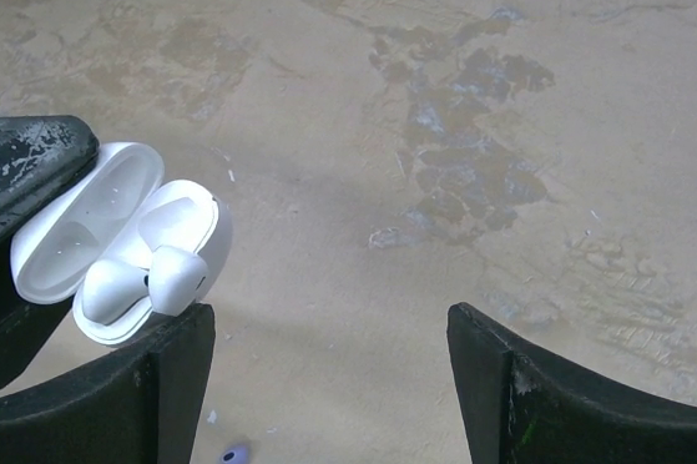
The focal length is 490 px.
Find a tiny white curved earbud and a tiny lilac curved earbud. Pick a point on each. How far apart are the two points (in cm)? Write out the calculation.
Tiny white curved earbud: at (116, 283), depth: about 11.9 cm
Tiny lilac curved earbud: at (235, 458), depth: about 27.2 cm
Difference in the image plane: about 10.4 cm
Depth difference = 27.2 - 11.9 = 15.3 cm
Distance = sqrt(difference in the image plane^2 + depth difference^2) = sqrt(10.4^2 + 15.3^2) = 18.5 cm
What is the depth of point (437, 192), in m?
0.316
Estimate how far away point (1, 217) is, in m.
0.108
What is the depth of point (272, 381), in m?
0.293
